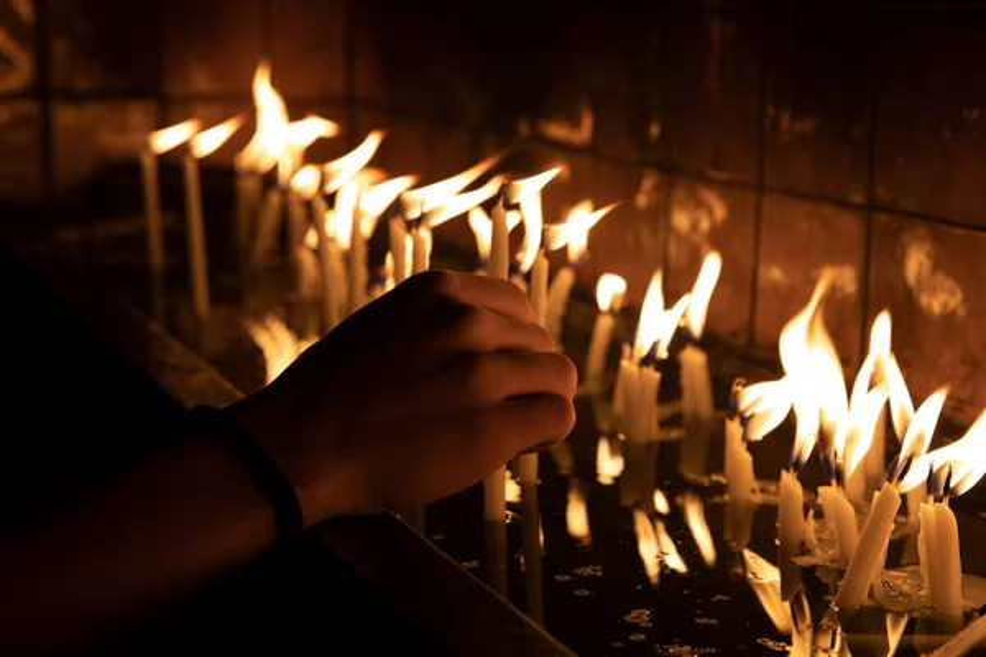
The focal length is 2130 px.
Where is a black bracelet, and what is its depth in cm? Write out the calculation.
Location: (255, 468)
Endpoints: (206, 406), (303, 532)
Size in pixels = sqrt((303 - 206)^2 + (532 - 406)^2) = 159 px
Physical size ≈ 6.6 cm
Distance from the camera = focal length * physical size / size in pixels = 2130 * 6.6 / 159 = 88.4 cm
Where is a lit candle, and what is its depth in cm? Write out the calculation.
Location: (500, 273)
Endpoints: (493, 519), (500, 201)
Size in pixels = sqrt((500 - 493)^2 + (519 - 201)^2) = 318 px
Physical size ≈ 16.1 cm
Distance from the camera = focal length * physical size / size in pixels = 2130 * 16.1 / 318 = 107.8 cm
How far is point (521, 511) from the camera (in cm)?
110.6
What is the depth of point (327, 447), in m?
0.886
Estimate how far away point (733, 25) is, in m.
1.449
